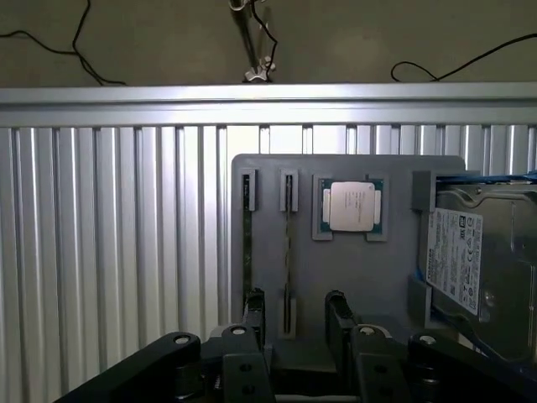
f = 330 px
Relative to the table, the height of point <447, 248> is 66 millimeters.
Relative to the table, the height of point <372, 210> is 23 millimeters.
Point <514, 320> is 138 millimeters above the table.
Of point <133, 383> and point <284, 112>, point <284, 112> is lower.
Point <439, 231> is 52 millimeters above the table.
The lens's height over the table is 306 millimeters.
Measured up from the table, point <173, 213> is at 0 millimeters.
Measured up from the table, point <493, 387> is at 228 millimeters.
